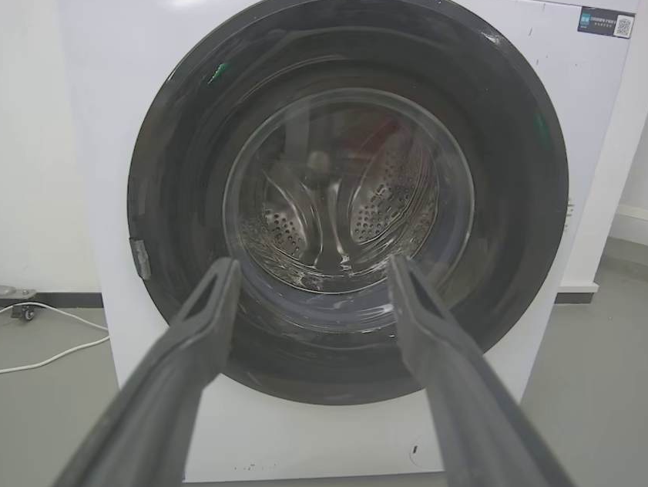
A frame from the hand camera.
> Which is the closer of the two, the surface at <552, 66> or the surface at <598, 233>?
The surface at <552, 66>.
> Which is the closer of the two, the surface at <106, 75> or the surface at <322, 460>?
The surface at <106, 75>.
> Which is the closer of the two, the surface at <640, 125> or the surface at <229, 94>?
The surface at <229, 94>.
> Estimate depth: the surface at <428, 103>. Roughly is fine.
About 403 mm.
